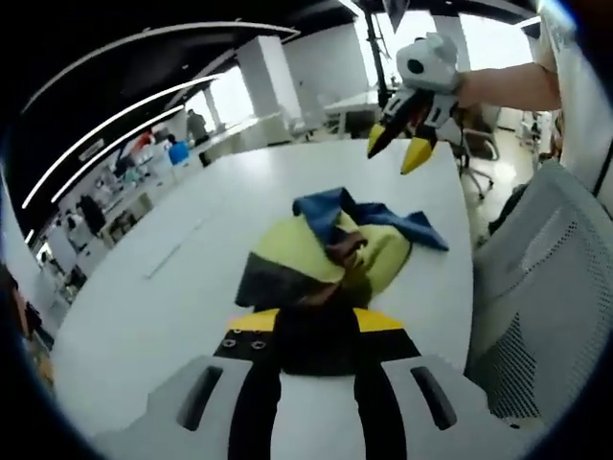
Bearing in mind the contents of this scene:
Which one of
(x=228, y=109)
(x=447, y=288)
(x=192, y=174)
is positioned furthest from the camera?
(x=228, y=109)

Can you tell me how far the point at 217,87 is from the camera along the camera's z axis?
420.6 cm

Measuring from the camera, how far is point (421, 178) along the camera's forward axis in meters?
0.38

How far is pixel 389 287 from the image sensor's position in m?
0.22

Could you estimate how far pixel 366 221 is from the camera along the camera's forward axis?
30.2 cm

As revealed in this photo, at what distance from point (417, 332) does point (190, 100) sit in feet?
23.66

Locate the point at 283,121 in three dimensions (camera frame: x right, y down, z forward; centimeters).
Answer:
(-56.4, -182.6, 323.9)

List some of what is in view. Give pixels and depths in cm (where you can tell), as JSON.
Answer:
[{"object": "table", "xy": [182, 278], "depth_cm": 31.8}, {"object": "grey mesh office chair", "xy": [541, 307]}]

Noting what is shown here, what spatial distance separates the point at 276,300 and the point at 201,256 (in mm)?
252

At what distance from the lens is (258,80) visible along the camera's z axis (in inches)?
137.71

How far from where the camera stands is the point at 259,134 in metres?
2.97

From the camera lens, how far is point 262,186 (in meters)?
0.54

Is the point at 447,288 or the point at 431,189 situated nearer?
the point at 447,288

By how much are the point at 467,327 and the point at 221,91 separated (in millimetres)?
6173

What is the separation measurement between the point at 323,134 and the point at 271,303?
283.3 cm

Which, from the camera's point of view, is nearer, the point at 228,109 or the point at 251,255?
the point at 251,255

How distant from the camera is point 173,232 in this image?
48.3cm

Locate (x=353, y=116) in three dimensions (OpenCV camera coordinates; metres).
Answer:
(0.474, -1.315, 2.196)
